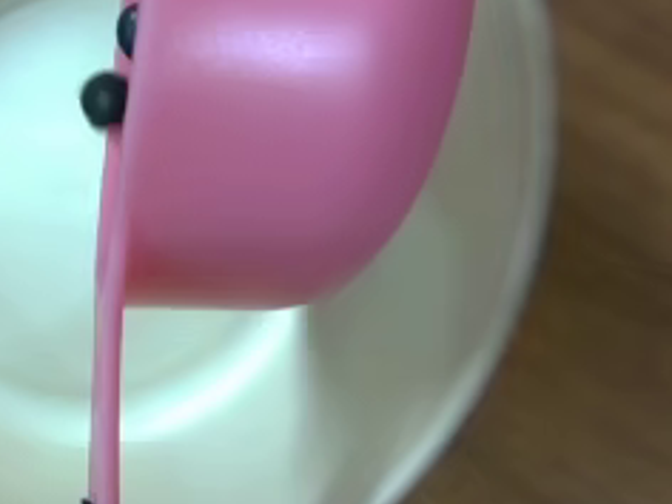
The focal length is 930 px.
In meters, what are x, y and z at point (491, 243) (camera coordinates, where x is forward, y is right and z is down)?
(0.140, 0.021, -0.001)

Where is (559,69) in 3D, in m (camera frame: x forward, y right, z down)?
(0.240, 0.052, -0.044)

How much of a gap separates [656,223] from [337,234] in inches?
6.02

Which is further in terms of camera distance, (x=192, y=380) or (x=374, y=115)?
(x=192, y=380)

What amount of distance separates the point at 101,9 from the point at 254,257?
0.403ft

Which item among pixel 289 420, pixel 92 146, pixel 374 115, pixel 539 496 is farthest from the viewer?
pixel 539 496

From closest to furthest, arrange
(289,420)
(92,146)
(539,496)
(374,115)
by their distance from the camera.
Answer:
1. (374,115)
2. (289,420)
3. (92,146)
4. (539,496)

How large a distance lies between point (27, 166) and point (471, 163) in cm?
10.5

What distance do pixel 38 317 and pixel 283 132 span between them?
12.3cm

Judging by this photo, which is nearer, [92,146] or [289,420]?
[289,420]

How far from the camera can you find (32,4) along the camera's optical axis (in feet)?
0.667

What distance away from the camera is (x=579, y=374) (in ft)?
0.768

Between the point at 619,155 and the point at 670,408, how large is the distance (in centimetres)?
5.9

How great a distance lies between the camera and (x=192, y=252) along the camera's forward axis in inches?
3.96

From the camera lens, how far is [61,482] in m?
0.180

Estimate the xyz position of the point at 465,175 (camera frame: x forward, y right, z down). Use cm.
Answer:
(14.9, 1.9, -1.2)

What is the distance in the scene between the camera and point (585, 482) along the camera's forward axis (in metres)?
0.232

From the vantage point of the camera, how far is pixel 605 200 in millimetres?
238

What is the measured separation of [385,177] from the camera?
0.100 m

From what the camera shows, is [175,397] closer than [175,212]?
No

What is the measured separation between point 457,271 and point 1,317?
4.18 inches

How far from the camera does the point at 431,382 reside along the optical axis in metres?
0.140

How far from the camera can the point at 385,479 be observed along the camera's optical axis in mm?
132
